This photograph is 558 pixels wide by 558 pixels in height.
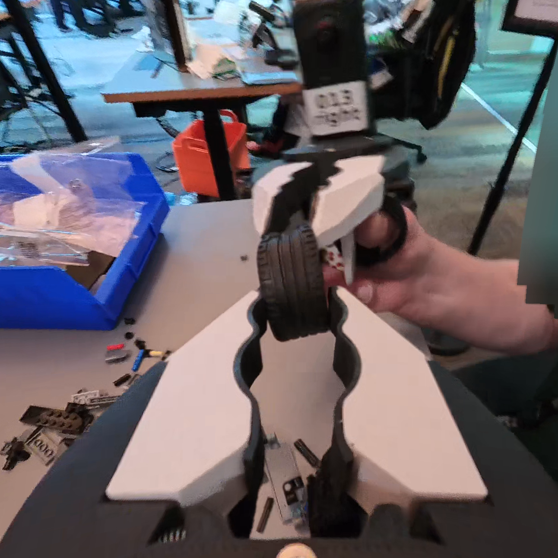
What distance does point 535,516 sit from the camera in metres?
0.05

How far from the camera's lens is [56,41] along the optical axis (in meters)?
5.02

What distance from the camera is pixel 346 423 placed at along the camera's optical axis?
0.07m

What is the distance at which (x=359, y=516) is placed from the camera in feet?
0.71

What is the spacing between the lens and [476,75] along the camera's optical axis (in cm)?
340.8

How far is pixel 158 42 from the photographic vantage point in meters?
1.64

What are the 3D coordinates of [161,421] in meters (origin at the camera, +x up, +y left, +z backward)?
(-0.032, 0.025, -0.074)

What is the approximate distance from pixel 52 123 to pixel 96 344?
3.41m

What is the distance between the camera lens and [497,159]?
2262 millimetres

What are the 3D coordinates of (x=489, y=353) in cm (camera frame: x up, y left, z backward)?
(-28.7, -78.1, -121.2)

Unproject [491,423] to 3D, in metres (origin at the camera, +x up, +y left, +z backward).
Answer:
(-0.032, -0.046, -0.069)

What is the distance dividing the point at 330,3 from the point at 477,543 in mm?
253

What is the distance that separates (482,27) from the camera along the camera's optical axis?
3341 millimetres

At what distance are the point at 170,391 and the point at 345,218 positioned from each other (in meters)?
0.10

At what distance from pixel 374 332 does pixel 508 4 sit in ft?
3.19

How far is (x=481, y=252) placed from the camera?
1.61m

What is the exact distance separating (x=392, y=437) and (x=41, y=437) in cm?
34.6
